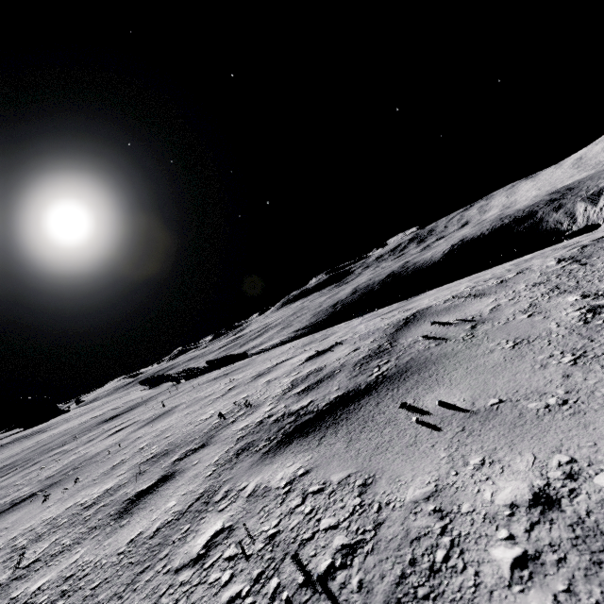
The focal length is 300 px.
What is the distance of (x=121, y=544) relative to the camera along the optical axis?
59.7 inches

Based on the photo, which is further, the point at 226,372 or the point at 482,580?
the point at 226,372

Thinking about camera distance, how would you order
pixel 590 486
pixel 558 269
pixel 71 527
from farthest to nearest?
pixel 558 269, pixel 71 527, pixel 590 486

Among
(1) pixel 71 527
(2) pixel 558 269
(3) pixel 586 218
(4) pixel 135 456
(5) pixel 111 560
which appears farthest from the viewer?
(3) pixel 586 218

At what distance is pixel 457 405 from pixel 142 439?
3.81 metres

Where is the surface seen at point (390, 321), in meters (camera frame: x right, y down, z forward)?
(1.12, 0.25, 3.83)

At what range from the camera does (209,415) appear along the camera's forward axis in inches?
131

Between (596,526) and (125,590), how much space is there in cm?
155

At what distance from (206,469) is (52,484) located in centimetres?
308

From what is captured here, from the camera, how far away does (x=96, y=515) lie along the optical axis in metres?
2.03

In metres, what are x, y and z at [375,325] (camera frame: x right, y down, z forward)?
(1.02, 0.32, 4.21)

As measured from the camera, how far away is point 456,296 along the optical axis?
3414 mm

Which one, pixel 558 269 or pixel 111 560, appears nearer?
pixel 111 560

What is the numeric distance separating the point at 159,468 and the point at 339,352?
6.56ft

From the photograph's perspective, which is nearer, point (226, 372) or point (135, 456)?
point (135, 456)

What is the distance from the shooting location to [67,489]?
3.02 meters

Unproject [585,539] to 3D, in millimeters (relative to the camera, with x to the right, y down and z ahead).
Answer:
(599, 501, 638)

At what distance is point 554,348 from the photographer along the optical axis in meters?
1.42

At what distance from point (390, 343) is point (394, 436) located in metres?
1.53

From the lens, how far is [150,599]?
3.45 feet

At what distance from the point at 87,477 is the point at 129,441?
817mm

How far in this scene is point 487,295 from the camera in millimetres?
2848

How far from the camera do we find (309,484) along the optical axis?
50.1 inches
